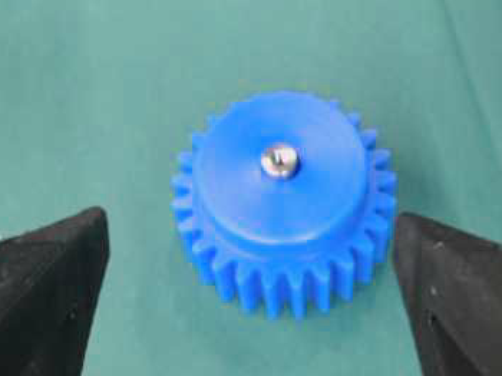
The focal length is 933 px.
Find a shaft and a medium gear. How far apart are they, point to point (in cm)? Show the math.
Shaft: at (278, 160), depth ≈ 31.3 cm
Medium gear: at (283, 201), depth ≈ 30.9 cm
Offset in the image plane ≈ 1.4 cm
Depth offset = 31.3 - 30.9 = 0.4 cm
Distance = √(offset in the image plane² + depth offset²) = √(1.4² + 0.4²) = 1.5 cm
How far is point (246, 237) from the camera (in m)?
0.305
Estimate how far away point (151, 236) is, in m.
0.355
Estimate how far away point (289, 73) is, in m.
0.385
